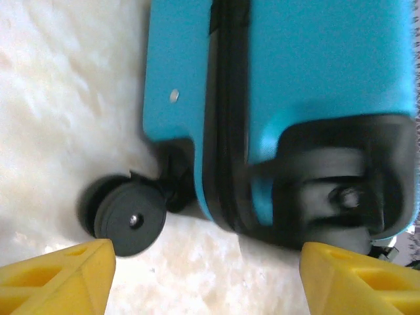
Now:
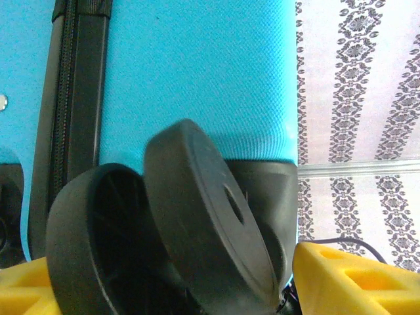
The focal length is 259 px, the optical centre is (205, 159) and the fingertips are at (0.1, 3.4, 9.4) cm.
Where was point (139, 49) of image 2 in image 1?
[276, 36]
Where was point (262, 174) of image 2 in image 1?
[382, 125]
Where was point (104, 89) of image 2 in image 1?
[250, 70]
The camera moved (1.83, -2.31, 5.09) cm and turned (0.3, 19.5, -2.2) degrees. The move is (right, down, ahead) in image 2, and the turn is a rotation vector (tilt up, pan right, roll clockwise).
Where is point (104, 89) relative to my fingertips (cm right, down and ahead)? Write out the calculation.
Match in image 1: (250, 70)
Lens distortion: small
Without the rotation = (250, 70) rotated by (-0.3, -19.5, 2.2) degrees = (164, 72)
Shift in x = 164 - 104 = 60 px
Pixels from centre = 164 - 205 = -41 px
Depth = (focal length * move right - pixels from centre * move ahead) / shift = (259 * 1.83 - (-41) * 5.09) / 60 = (473.97 - (-208.69)) / 60 = 682.66 / 60 = 11.4 cm
Right of the camera = (x - centre x) * depth / focal length = (104 - 205) * 11.4 / 259 = -4.4 cm
Down from the camera = (y - centre y) * depth / focal length = (89 - 159) * 11.4 / 259 = -3.1 cm
Offset = (right, down, depth) - fingertips = (-4.4, -3.1, 11.4) - (0.1, 3.4, 9.4) = (-4.5, -6.5, 2.0) cm
Would the fingertips close on that exact spot? no
